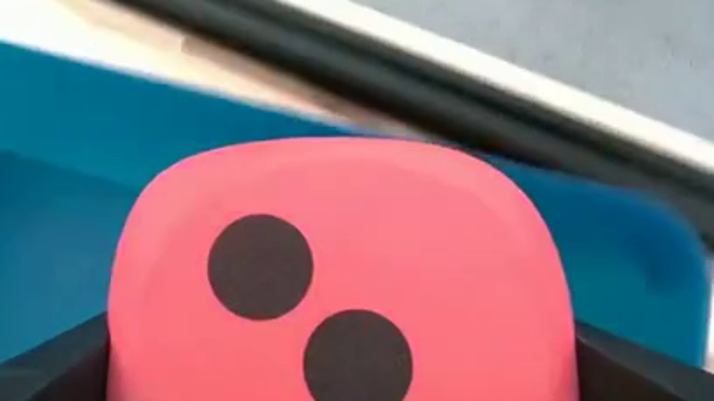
**Straight-line distance, gripper fingertips to the pink die? Reply in plain English.**
Estimated at 24mm.

